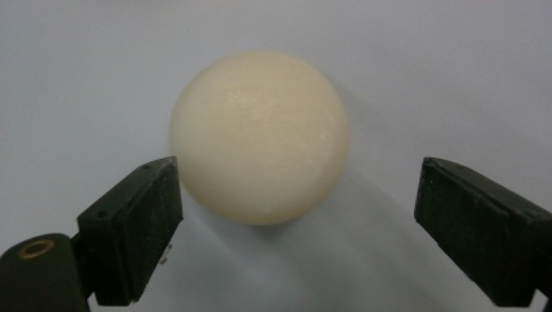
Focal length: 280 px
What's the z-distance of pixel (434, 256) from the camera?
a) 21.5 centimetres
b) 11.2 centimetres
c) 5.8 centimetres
b
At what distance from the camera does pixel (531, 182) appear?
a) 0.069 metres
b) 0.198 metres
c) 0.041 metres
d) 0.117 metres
d
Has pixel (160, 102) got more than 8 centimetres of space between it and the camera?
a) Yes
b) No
a
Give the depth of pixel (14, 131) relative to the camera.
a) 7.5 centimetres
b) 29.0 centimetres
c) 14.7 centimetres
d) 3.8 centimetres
c
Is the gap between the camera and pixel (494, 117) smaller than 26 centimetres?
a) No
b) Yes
b
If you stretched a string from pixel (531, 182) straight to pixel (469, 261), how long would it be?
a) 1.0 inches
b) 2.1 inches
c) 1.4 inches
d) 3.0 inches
d
